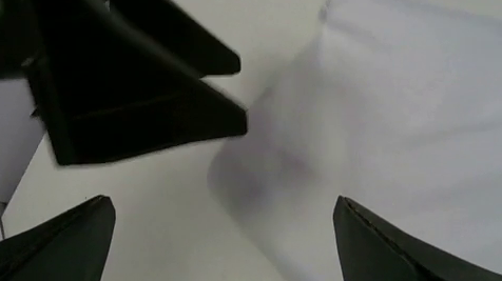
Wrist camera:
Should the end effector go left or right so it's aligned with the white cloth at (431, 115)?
right
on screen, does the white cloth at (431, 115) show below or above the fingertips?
above
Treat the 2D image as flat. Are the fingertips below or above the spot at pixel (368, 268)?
above
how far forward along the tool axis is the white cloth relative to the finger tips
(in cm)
9.8 centimeters
